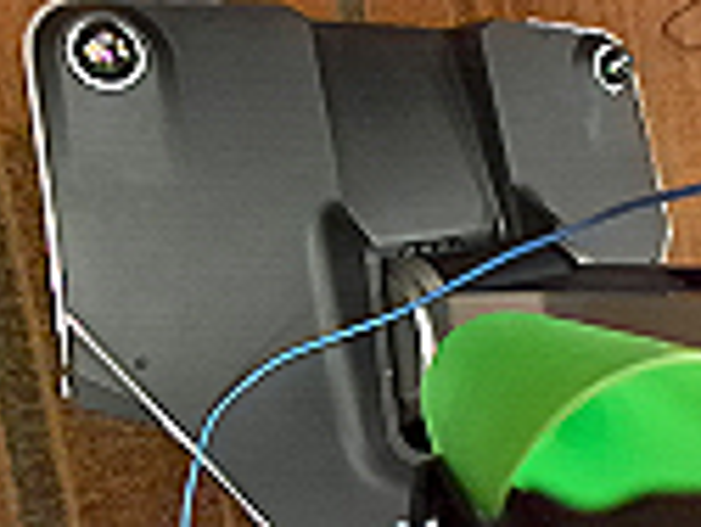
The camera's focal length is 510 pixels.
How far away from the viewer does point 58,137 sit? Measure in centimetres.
That's 37.4 centimetres.
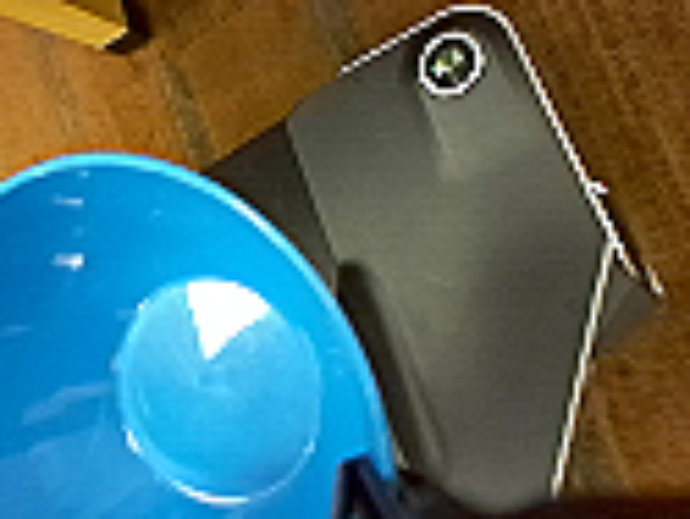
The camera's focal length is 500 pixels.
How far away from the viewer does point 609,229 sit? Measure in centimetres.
That's 41.6 centimetres.
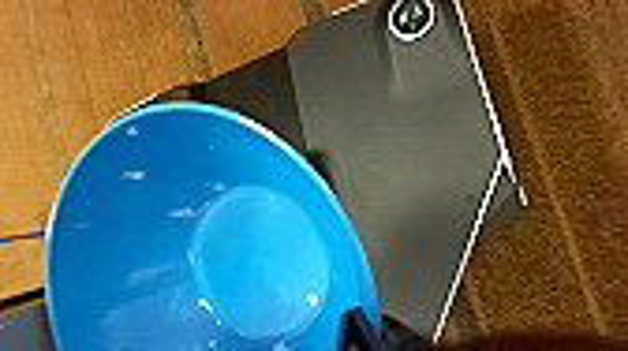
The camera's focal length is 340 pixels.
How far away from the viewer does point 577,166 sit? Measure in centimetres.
That's 57.6 centimetres.
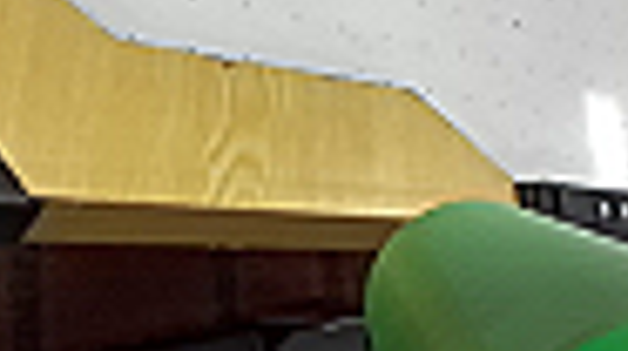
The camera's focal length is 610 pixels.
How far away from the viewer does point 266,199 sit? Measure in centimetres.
That's 25.9 centimetres.
